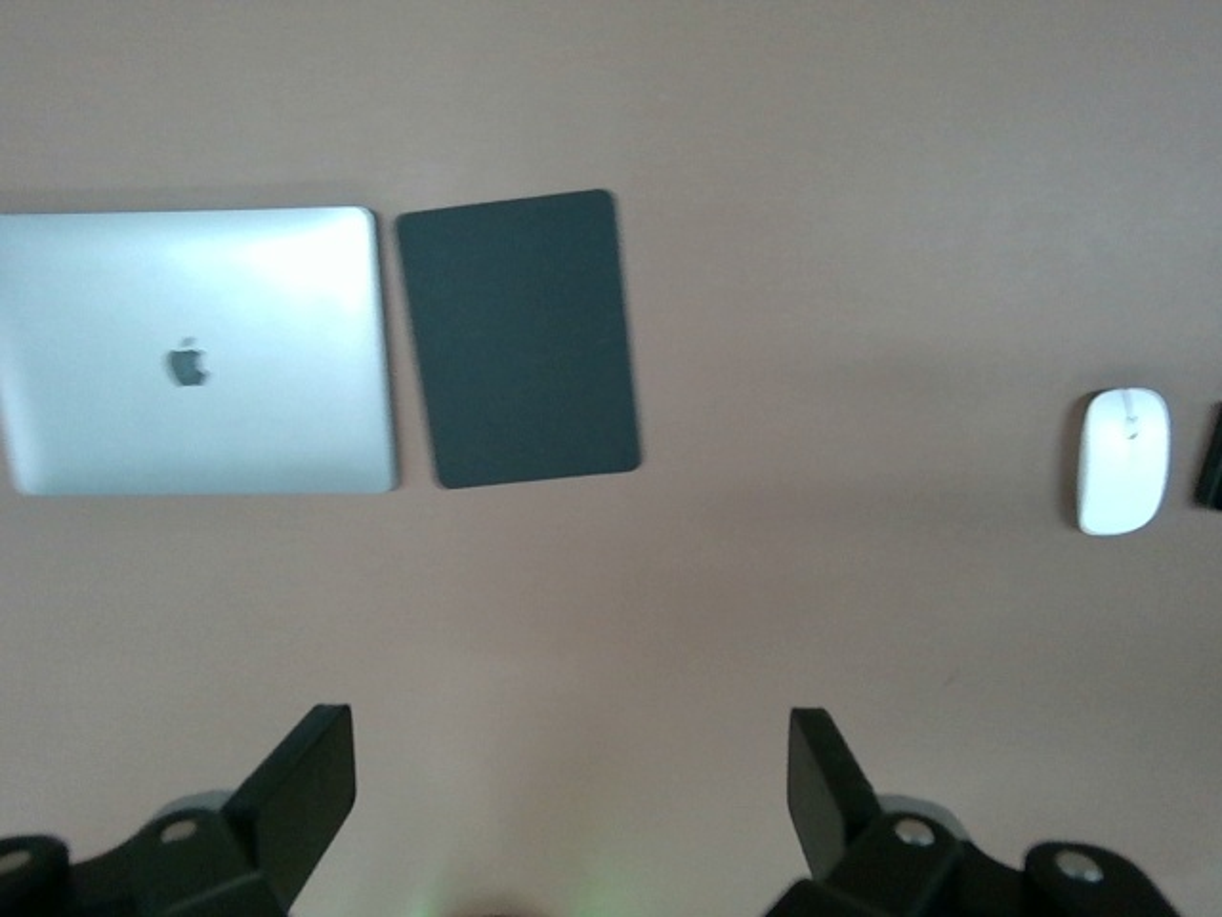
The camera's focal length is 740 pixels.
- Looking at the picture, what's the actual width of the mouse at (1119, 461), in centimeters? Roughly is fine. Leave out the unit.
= 6
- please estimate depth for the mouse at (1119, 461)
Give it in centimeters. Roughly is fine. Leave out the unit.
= 54
